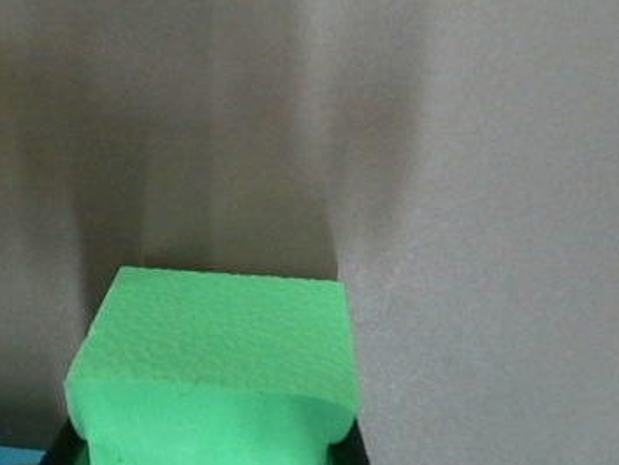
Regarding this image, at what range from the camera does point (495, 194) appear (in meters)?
0.18

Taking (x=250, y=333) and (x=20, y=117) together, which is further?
(x=20, y=117)

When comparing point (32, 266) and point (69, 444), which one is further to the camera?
point (32, 266)

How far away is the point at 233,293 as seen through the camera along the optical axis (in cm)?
16.1

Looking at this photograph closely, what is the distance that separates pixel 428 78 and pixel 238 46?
49mm

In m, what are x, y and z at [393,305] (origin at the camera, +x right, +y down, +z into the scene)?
(0.023, 0.020, 0.193)

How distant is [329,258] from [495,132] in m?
0.05

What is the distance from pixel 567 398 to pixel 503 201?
6.4 centimetres

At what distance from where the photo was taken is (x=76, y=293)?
188 mm

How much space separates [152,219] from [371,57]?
7.2 centimetres

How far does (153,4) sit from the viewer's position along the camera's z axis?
0.16 meters

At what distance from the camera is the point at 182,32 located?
0.548ft

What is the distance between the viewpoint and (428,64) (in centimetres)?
17.2

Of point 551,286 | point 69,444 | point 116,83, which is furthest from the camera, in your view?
point 551,286

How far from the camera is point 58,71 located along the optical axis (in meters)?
0.17

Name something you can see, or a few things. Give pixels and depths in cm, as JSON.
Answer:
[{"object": "green foam cube", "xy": [210, 450], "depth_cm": 13.5}]

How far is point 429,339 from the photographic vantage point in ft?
0.65

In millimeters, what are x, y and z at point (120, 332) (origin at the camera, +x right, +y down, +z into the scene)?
(-40, 21, 143)
